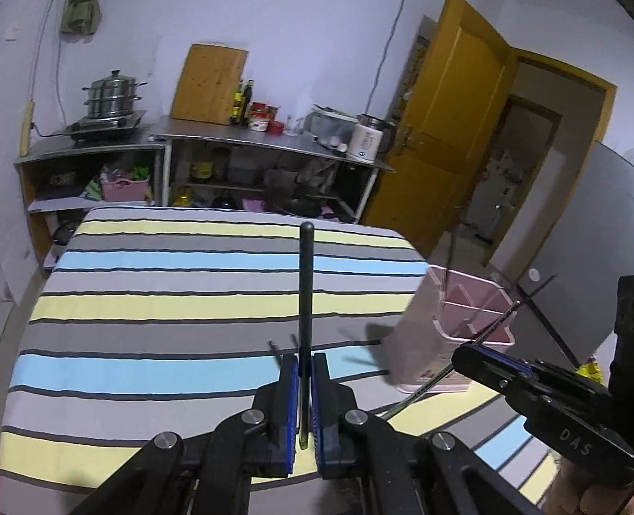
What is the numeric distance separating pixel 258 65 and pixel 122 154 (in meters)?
0.841

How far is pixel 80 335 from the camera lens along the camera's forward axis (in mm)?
239

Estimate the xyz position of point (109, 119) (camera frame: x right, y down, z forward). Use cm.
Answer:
(-83.3, -60.1, 81.9)

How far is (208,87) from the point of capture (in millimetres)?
1184

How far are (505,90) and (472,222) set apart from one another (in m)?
2.278

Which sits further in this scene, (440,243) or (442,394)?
(440,243)

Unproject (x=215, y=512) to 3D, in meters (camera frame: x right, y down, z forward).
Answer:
(-0.021, 0.053, 0.038)

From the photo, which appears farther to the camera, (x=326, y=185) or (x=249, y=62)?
(x=326, y=185)

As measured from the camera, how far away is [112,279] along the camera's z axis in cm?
32.7

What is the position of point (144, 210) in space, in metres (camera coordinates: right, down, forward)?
(-0.349, -0.105, 0.494)

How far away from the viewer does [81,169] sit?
2.986 feet

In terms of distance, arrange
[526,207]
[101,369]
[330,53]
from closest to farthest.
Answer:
[101,369] < [330,53] < [526,207]

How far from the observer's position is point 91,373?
211mm

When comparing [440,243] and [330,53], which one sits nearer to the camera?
[330,53]

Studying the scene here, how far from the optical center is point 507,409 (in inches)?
13.27

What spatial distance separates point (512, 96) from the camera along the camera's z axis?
224.8 centimetres

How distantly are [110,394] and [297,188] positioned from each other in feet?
4.865

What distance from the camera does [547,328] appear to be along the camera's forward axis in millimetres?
847

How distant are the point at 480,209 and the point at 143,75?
12.747ft

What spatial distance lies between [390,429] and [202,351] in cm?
27.9

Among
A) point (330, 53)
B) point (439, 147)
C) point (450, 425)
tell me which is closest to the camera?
point (450, 425)

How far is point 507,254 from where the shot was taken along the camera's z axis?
2.567 m

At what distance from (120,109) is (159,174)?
39.0 cm
